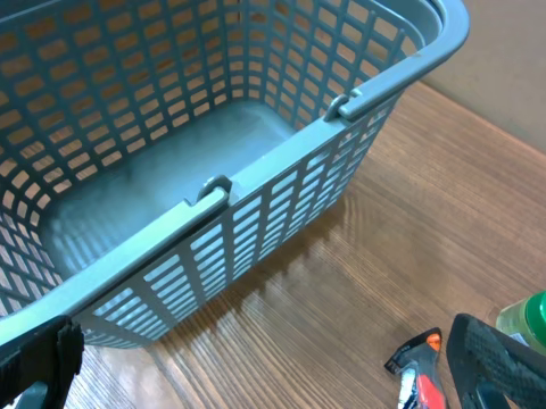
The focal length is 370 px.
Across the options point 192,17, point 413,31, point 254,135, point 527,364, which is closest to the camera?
point 527,364

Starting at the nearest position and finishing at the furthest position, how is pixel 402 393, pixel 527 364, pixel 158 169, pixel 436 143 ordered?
pixel 527 364, pixel 402 393, pixel 158 169, pixel 436 143

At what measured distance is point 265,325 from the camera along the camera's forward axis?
1.413ft

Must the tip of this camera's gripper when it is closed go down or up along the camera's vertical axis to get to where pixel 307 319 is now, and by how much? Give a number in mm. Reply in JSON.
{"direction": "down", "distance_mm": 103}

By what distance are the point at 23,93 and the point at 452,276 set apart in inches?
20.89

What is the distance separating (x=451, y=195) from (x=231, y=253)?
371mm

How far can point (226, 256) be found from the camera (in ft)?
1.041

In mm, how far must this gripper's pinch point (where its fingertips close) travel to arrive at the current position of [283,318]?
356

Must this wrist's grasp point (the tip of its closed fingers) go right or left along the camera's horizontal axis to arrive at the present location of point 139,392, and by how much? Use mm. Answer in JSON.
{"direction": "left", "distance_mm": 140}

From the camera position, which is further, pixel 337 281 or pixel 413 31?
pixel 337 281

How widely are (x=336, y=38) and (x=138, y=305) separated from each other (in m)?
0.331

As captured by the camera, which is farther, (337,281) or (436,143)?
(436,143)

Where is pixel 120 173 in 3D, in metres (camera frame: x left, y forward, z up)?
(0.207, 0.492, 0.042)

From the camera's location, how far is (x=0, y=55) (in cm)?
32.6

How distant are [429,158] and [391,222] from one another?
139mm

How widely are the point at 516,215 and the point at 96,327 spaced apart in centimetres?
54.8

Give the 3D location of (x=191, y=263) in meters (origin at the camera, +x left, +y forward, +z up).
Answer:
(0.060, 0.270, -0.043)

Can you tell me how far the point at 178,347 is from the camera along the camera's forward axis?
414mm

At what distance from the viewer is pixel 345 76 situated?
16.44 inches

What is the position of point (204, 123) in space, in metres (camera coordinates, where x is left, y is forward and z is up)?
(0.102, 0.544, 0.120)

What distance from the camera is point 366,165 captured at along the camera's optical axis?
56.1 cm

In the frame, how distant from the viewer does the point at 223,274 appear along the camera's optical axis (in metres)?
0.356

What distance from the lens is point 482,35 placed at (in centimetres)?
56.1

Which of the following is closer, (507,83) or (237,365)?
(237,365)

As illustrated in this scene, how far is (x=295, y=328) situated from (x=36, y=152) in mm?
356

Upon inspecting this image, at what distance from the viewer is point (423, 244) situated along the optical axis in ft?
1.626

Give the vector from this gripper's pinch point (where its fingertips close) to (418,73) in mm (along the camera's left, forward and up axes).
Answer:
(-102, 157, 123)
